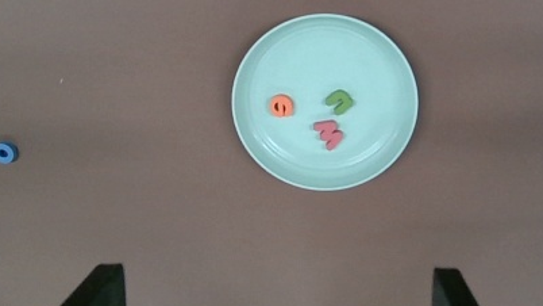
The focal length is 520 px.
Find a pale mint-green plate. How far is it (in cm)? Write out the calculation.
Position in the image: (312, 56)
Opposite edges: (233, 102), (418, 102)
Span in the image = 418 - 233 = 185 px
Real span ≈ 19.9 cm
Depth = focal length · real span / span in the image = 520 · 19.9 / 185 = 55.9 cm
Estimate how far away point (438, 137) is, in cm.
59.0
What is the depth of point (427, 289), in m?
0.65
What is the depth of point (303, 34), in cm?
55.3
